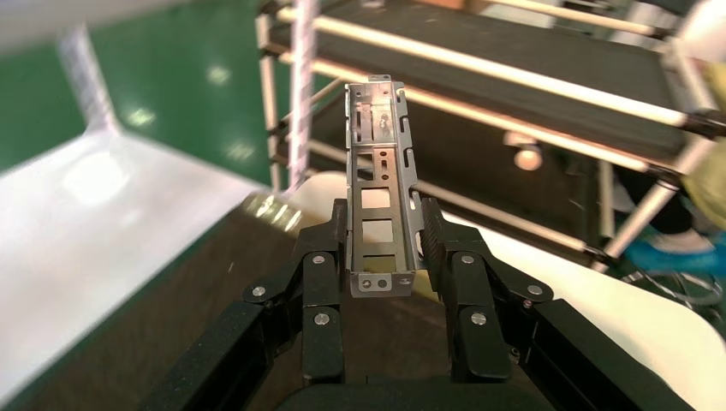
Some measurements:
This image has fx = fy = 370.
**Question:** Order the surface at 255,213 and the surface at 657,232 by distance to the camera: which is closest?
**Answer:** Should be the surface at 255,213.

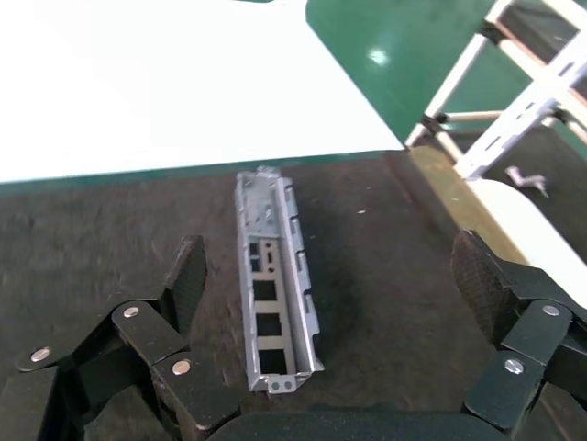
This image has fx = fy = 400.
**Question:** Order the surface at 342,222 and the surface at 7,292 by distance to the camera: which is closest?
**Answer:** Should be the surface at 7,292.

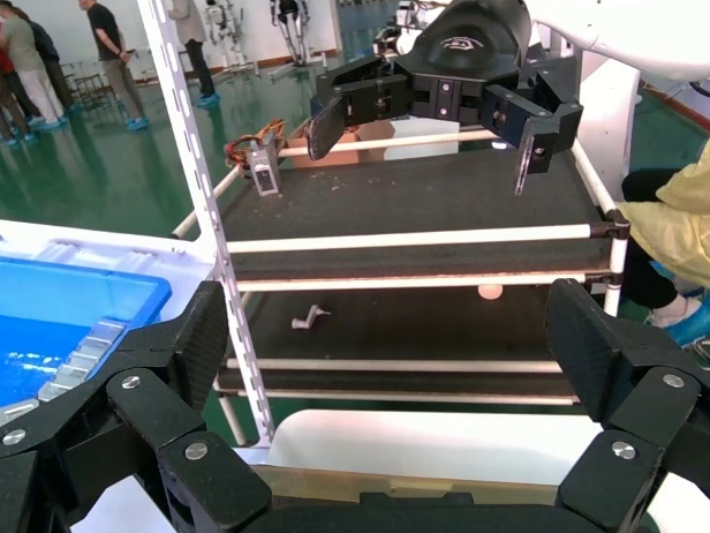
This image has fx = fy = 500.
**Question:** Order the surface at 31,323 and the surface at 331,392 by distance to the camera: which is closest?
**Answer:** Should be the surface at 31,323.

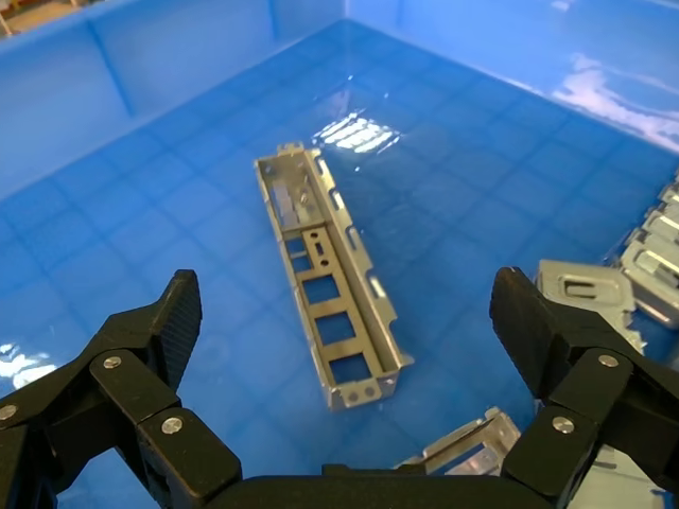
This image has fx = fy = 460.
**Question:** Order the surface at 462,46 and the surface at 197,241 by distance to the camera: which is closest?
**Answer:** Should be the surface at 197,241.

